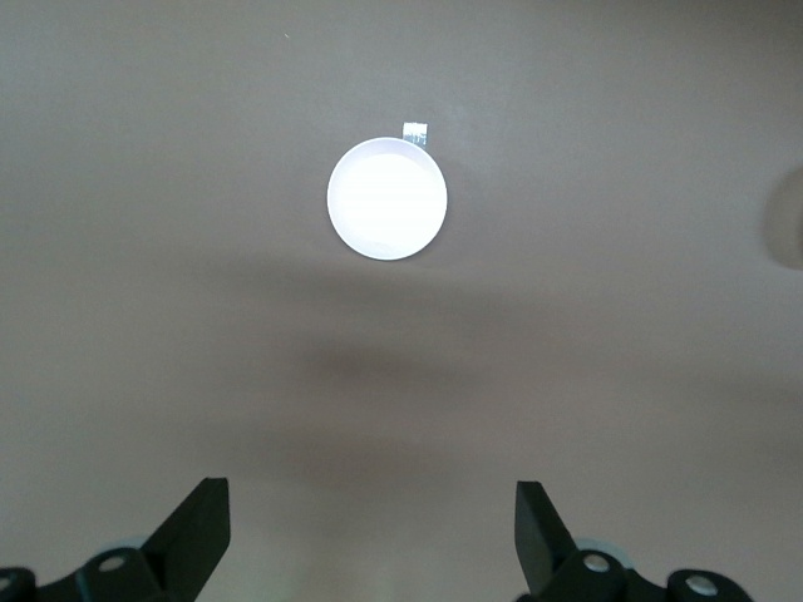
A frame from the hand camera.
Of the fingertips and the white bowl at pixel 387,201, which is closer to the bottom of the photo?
The fingertips.
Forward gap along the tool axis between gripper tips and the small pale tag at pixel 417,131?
366 millimeters forward.
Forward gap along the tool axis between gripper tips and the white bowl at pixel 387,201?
369 millimeters forward.
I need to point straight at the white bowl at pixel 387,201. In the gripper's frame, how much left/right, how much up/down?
10 millimeters left and 143 millimeters up.
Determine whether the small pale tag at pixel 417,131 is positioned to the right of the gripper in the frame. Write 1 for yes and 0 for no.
1
